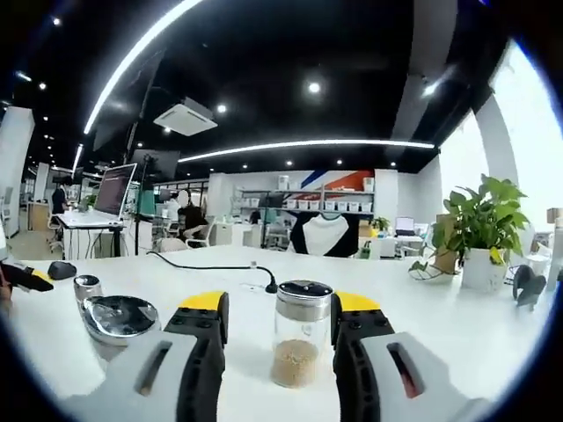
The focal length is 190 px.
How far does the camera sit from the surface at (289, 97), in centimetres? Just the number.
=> 268.5
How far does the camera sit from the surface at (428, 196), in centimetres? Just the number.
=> 333.2
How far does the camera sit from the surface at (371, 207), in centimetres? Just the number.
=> 437.8
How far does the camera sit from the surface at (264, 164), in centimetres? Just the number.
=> 556.0
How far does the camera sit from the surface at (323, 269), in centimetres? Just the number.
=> 69.3
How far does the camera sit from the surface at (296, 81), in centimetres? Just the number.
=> 229.2
